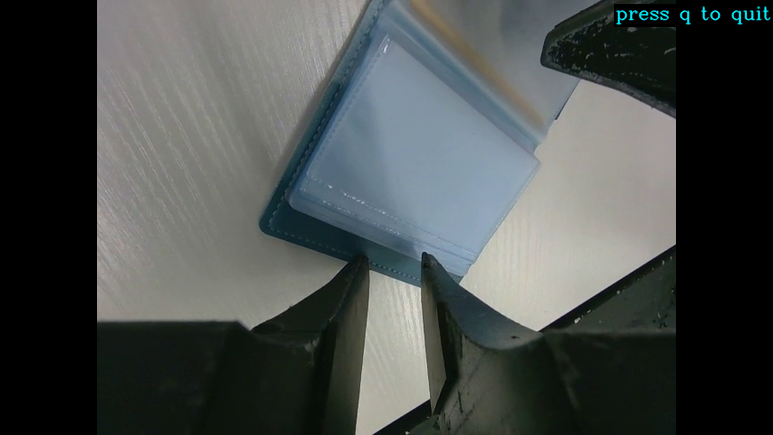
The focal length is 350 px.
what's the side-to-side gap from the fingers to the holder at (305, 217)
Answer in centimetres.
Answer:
left: 3 centimeters
